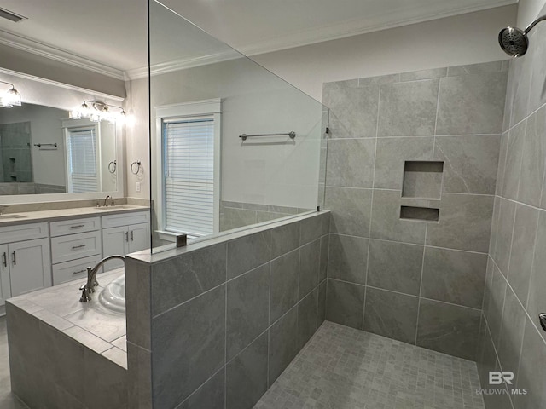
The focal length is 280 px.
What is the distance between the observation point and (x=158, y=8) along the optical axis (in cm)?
104

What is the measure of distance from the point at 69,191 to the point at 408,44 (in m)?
3.73

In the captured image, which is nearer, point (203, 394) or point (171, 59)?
point (203, 394)

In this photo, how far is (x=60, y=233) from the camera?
267cm

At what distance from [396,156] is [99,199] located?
11.3 feet

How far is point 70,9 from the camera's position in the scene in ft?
7.43

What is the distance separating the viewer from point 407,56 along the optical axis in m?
2.12

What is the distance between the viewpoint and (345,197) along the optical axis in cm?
236

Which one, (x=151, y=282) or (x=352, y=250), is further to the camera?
(x=352, y=250)

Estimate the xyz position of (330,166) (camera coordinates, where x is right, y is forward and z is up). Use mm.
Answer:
(503, 2416, 331)

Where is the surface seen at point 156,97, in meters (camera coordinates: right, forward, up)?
(-0.57, 1.35, 0.52)

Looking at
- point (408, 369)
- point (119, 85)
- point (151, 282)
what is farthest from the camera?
point (119, 85)

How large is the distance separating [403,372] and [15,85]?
422cm

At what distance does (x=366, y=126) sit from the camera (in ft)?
7.32

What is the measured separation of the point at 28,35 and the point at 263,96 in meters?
2.54

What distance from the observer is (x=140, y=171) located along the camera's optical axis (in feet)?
12.0

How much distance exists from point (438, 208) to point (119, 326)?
7.06 feet

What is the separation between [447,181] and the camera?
1994 millimetres

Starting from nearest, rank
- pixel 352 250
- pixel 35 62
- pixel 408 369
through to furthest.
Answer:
pixel 408 369, pixel 352 250, pixel 35 62

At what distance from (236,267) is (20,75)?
3.17m

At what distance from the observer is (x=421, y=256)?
212cm

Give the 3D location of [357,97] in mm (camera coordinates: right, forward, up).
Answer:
(683, 2250, 871)

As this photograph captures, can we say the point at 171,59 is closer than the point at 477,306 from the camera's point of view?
Yes
